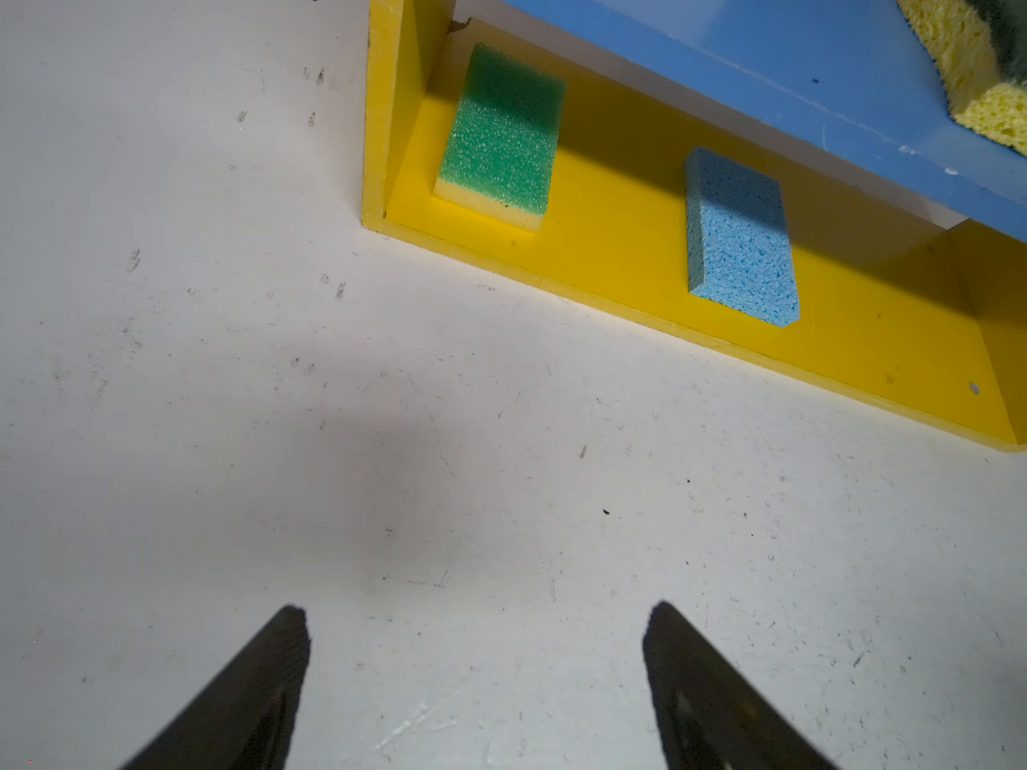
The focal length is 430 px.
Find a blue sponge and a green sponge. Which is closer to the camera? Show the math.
Blue sponge: pixel (739, 249), depth ≈ 29.8 cm
Green sponge: pixel (495, 172), depth ≈ 25.5 cm
Comparison: 25.5 < 29.8
Answer: green sponge
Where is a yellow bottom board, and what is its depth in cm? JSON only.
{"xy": [884, 341], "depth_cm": 32.7}
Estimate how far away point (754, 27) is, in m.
0.162
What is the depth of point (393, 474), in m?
0.213
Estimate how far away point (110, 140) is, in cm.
23.4
